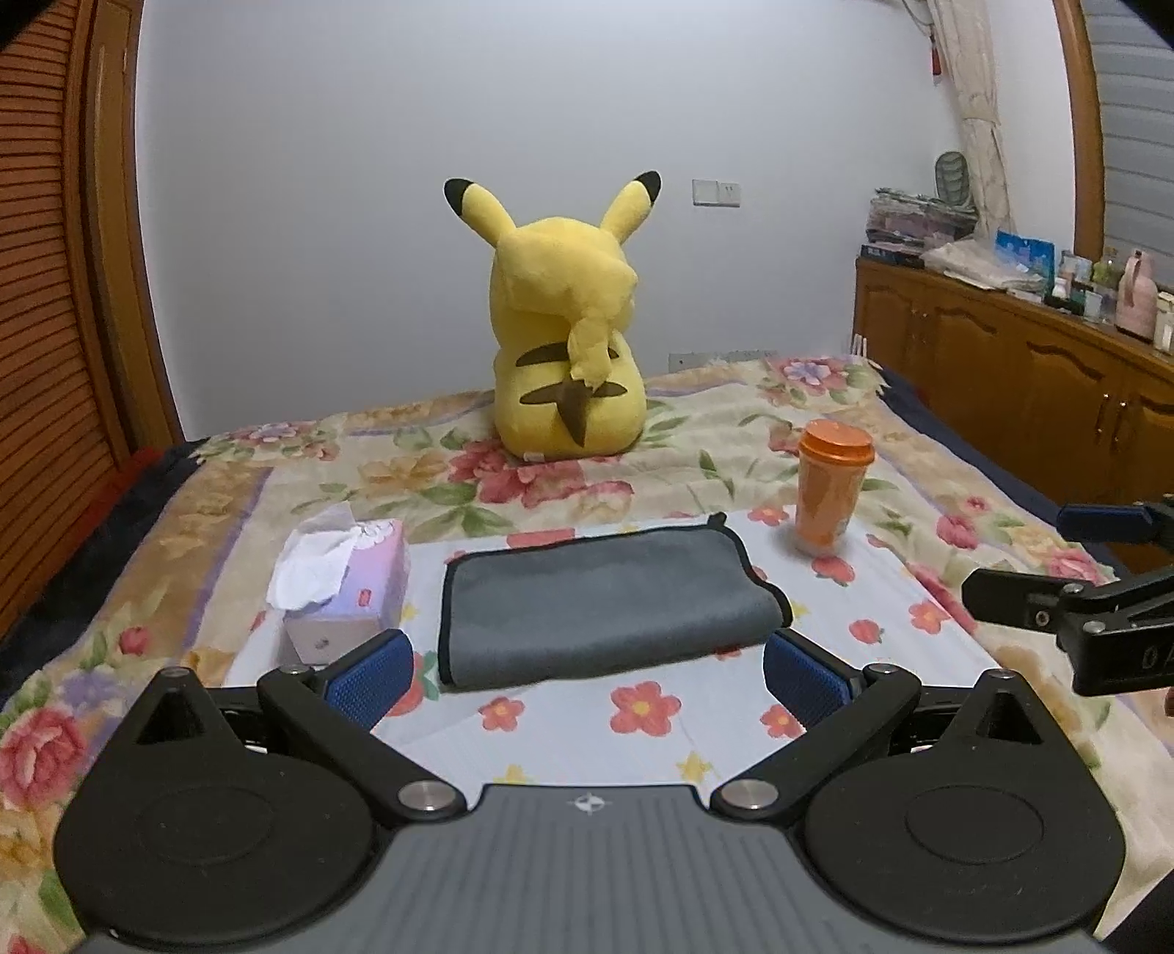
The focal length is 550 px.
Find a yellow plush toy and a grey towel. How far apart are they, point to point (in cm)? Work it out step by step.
Yellow plush toy: pixel (569, 395), depth ≈ 73.0 cm
Grey towel: pixel (585, 607), depth ≈ 47.5 cm
Offset across the image ≈ 24.1 cm
Depth offset = 73.0 − 47.5 = 25.5 cm
Total distance = √(offset across the image² + depth offset²) = √(24.1² + 25.5²) = 35.1 cm
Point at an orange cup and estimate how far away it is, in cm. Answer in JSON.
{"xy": [837, 452], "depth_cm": 48.9}
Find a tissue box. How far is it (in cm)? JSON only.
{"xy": [323, 630], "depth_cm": 40.8}
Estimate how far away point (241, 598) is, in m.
0.52
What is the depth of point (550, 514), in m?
0.69
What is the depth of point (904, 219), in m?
1.46
